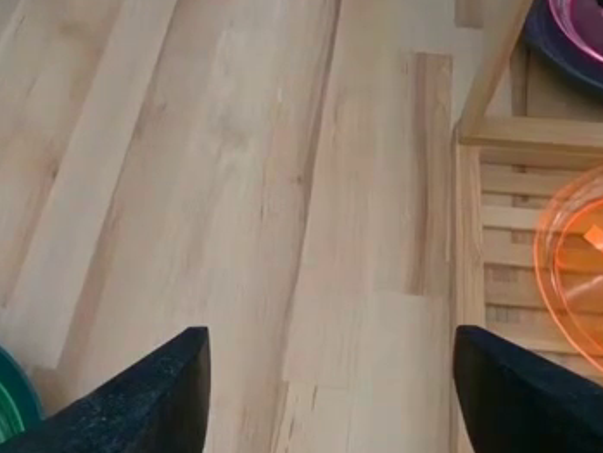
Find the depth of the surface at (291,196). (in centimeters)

39.1 centimeters.

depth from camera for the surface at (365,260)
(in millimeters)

It's about 368 millimeters away.

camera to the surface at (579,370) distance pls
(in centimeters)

Estimated at 32.8 centimeters.

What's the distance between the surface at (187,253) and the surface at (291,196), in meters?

Close to 0.081 meters.

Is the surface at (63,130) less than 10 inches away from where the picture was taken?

Nope

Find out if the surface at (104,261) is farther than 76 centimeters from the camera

Nope

